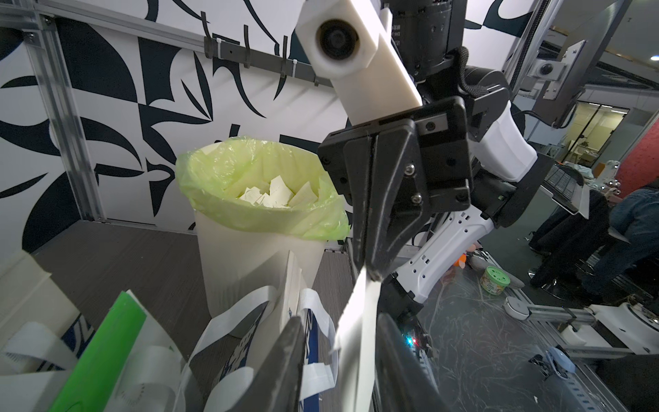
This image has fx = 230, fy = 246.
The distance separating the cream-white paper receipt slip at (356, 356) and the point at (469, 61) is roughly 68.7 centimetres.
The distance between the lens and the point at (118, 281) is 48.5 centimetres.
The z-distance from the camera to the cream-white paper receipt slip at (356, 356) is 8.9 centimetres.
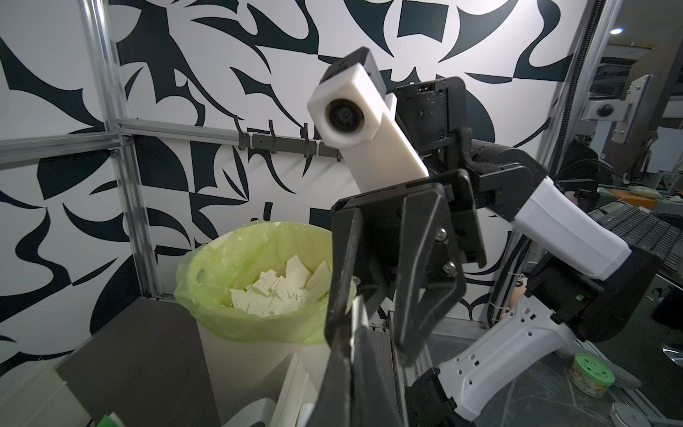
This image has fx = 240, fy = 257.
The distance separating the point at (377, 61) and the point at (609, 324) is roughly 54.4 centimetres.
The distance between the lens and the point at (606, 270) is 28.0 centimetres.
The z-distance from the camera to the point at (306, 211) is 64.2 centimetres.
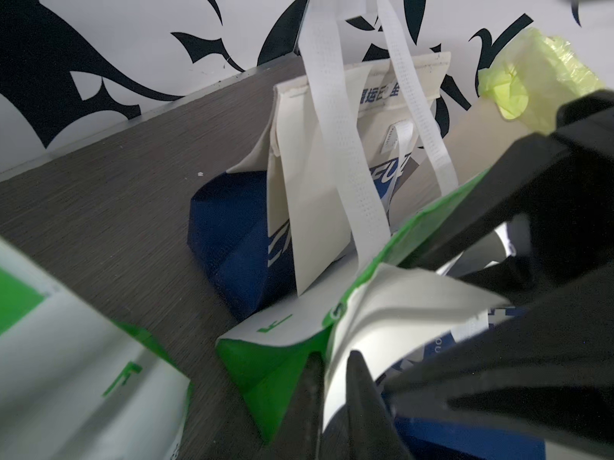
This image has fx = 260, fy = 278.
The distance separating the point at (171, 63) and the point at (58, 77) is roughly 14.1 centimetres.
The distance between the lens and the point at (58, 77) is 30.2 centimetres.
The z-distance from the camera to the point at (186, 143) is 39.4 centimetres.
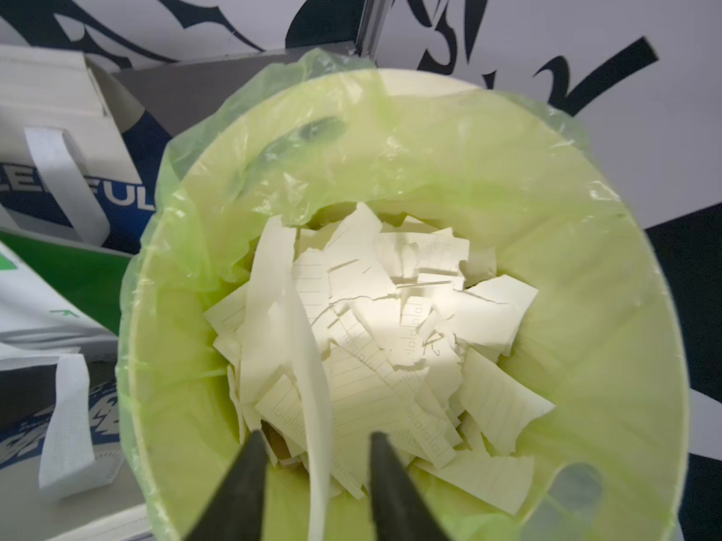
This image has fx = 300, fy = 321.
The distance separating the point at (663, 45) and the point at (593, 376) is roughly 23.3 centimetres.
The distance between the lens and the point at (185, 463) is 11.9 centimetres.
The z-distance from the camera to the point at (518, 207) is 21.2 centimetres.
